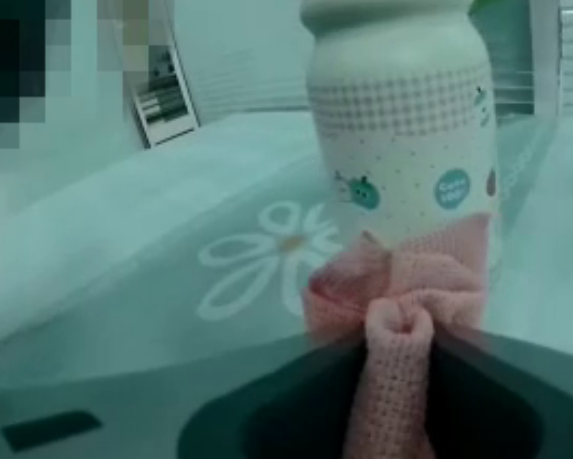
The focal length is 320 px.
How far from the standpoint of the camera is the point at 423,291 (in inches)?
4.15

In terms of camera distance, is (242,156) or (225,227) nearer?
(225,227)

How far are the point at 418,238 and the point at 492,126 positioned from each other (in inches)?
1.99

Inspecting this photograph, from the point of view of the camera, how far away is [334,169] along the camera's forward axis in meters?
0.119

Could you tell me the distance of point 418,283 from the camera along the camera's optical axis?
10.9 centimetres

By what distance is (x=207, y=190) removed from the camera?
42.6 centimetres

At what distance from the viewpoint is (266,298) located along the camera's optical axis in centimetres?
22.1

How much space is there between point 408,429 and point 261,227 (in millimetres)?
227

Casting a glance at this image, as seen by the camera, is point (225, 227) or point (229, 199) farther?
point (229, 199)

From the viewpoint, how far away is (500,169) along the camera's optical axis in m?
0.255

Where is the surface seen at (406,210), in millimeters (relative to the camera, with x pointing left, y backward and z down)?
(-40, -107, -6)

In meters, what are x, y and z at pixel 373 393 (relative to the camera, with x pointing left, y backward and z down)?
(-0.024, -0.096, 0.051)

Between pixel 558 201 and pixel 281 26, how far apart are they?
26.41 inches

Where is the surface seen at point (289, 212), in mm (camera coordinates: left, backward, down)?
(-3, -311, -16)

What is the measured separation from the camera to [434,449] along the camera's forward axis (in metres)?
0.097

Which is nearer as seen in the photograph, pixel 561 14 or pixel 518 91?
pixel 561 14

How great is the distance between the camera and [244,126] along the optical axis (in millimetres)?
728

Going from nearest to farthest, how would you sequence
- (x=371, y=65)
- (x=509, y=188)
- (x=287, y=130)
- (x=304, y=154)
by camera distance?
(x=371, y=65), (x=509, y=188), (x=304, y=154), (x=287, y=130)

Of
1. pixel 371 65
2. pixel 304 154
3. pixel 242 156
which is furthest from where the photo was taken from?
pixel 242 156

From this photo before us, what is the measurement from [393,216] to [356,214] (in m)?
0.017

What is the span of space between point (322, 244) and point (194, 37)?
3.121ft

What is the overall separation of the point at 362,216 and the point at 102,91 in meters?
2.085

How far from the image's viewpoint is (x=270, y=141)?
552 millimetres
